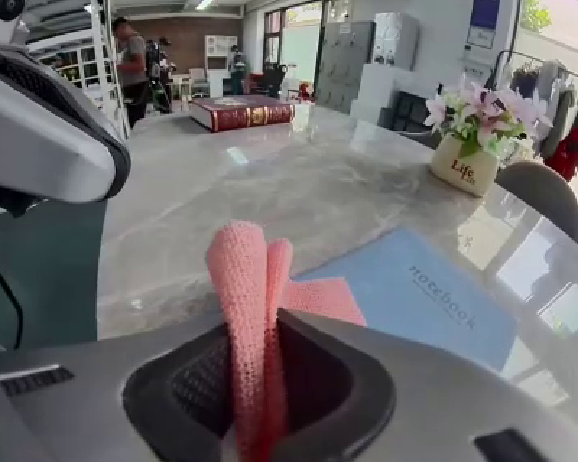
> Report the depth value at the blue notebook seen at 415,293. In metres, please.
0.162 meters
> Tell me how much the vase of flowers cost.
I can't tell from the photo what the flowers and their vase cost.
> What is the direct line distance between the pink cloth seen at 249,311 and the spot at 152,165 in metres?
0.303 meters
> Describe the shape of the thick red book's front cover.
Rectangular
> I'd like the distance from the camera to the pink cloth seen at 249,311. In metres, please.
0.088 meters
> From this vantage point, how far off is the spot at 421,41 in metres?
1.888 meters
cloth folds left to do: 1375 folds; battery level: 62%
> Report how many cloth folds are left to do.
There are 1375 cloth folds left to do.
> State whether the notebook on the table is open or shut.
The notebook is shut.
